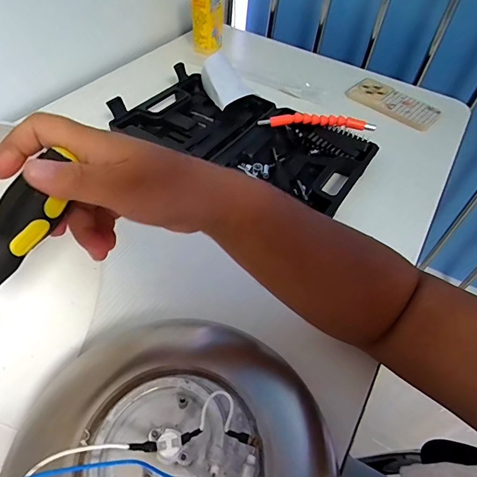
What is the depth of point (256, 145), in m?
0.54
